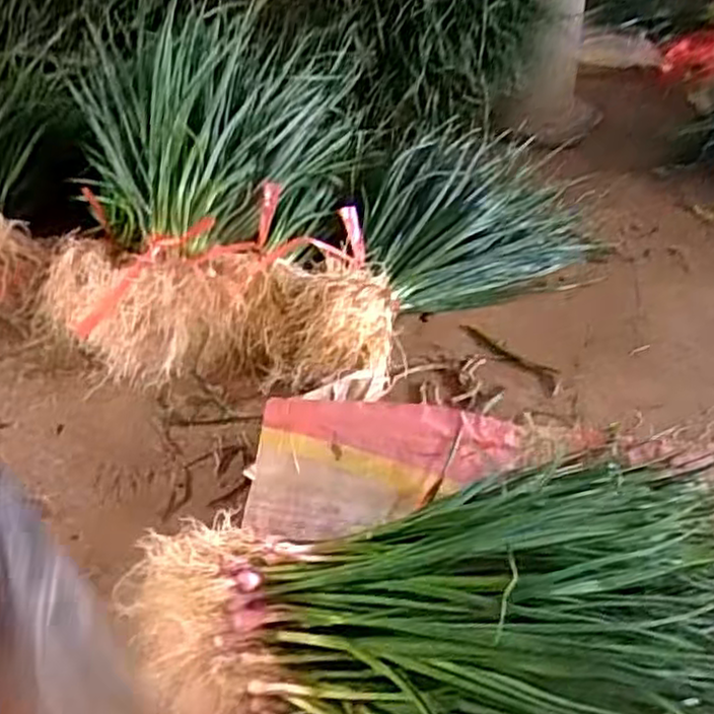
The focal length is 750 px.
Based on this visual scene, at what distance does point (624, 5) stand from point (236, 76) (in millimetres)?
1959

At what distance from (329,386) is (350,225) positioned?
25.9 centimetres

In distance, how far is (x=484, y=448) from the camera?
86.9 cm

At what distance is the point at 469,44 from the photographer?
156.2 centimetres

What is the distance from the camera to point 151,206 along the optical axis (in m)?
0.98

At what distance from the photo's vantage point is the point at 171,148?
3.560 feet

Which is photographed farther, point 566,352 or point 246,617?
point 566,352

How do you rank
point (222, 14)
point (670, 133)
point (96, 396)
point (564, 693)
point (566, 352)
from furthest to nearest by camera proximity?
point (670, 133) → point (222, 14) → point (566, 352) → point (96, 396) → point (564, 693)

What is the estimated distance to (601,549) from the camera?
0.68 meters

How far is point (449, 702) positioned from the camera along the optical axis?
601 millimetres

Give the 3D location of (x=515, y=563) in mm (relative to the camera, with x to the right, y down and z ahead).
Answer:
(135, 176, 639)

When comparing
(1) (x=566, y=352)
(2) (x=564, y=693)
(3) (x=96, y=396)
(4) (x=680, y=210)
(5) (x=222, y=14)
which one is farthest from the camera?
(4) (x=680, y=210)

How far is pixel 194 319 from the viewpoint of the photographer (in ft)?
3.09

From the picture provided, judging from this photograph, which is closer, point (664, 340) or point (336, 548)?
point (336, 548)

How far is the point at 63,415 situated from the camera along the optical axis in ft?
3.05

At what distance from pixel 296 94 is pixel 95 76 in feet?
1.04

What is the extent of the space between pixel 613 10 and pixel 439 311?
1925 millimetres

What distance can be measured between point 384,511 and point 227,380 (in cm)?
28.9

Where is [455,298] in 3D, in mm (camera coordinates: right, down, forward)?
(154, -91, 1171)

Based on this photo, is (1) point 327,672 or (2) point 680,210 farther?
(2) point 680,210

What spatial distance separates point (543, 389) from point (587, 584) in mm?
426

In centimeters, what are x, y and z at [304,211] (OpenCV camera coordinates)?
(-8.1, -22.7, 116.9)

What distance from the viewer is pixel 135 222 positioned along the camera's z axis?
105.4 cm
